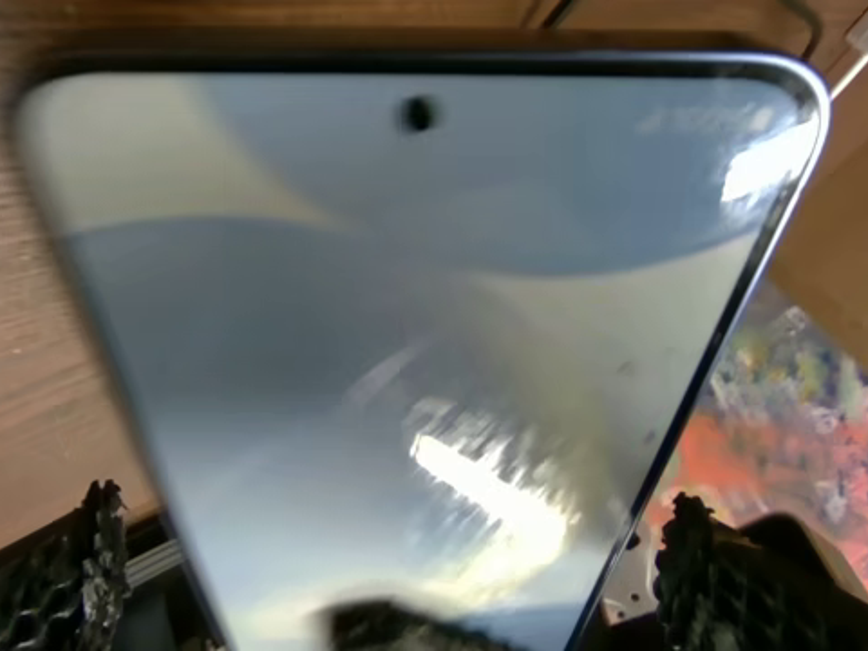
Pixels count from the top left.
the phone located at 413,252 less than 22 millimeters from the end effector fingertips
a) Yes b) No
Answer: b
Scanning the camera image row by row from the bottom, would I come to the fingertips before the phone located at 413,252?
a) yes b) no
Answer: a
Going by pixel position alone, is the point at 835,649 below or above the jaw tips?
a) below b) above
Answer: a
